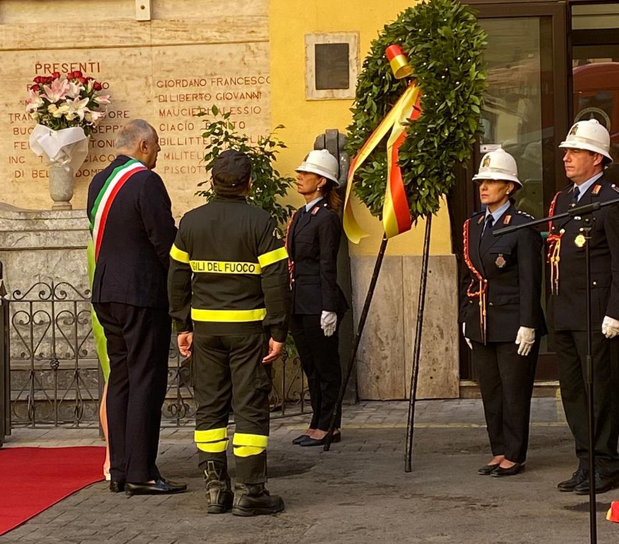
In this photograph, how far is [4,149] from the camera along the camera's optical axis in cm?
1217

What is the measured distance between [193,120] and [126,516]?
572 centimetres

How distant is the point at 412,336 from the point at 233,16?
11.1 ft

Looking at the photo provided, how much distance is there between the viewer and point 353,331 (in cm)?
1138

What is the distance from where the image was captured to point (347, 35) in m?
11.7

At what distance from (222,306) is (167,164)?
17.3 feet

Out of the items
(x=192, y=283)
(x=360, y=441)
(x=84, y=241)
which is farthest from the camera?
(x=84, y=241)

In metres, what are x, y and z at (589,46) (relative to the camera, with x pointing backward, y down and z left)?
(-12.35, -2.16, -2.68)

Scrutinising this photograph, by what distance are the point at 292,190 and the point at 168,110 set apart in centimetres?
140

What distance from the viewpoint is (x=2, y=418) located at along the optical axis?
9.62 meters

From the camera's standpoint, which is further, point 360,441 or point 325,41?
point 325,41

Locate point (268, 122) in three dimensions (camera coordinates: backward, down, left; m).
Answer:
(-11.91, -1.38, 0.38)

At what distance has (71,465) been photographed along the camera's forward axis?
8.61 meters

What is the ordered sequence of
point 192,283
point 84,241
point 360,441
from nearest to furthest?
point 192,283 → point 360,441 → point 84,241

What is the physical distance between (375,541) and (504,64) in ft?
21.3

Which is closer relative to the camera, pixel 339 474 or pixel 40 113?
pixel 339 474

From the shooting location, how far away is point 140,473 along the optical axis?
7516 millimetres

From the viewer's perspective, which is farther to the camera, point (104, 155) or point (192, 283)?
point (104, 155)

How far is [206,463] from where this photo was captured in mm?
7020

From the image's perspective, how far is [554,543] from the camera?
605 cm

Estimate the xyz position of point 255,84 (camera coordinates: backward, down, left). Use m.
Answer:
(-11.90, -1.73, 0.50)

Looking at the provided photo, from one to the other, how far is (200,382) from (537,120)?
562cm

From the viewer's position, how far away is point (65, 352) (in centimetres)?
1129
